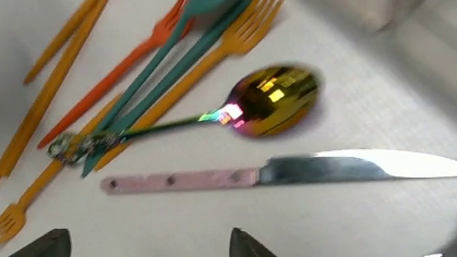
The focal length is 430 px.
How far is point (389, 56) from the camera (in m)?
0.249
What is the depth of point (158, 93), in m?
0.307
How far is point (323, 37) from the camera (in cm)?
26.6
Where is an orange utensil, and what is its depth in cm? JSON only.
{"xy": [165, 26], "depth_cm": 30.9}
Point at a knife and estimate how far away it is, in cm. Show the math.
Position in the image: (345, 164)
Endpoints: (103, 178), (456, 160)
Span in pixels = sqrt((456 - 103)^2 + (178 - 160)^2) = 353 px
Physical span: about 22.6 cm
Depth = focal length * physical span / span in pixels = 430 * 22.6 / 353 = 27.5 cm
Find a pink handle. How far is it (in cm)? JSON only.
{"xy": [224, 179], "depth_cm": 28.6}
